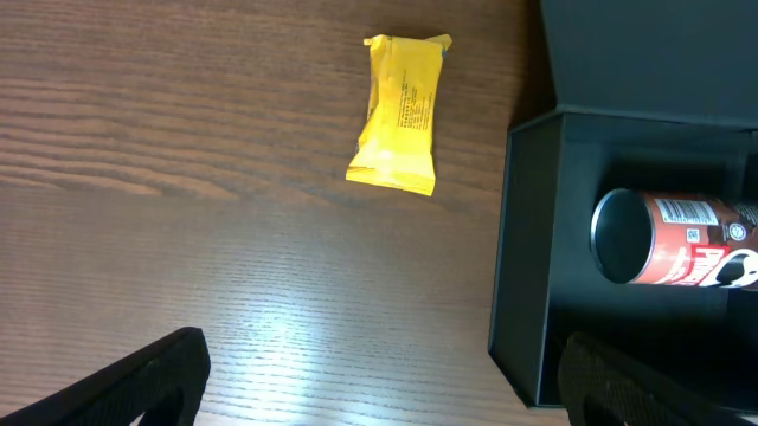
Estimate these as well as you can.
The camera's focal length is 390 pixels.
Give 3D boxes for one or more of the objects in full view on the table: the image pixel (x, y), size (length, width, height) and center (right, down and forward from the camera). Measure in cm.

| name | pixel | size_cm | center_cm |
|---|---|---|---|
| yellow snack packet | [396, 139] | [11.0, 6.1, 3.0] | [1.5, -7.2, 28.3] |

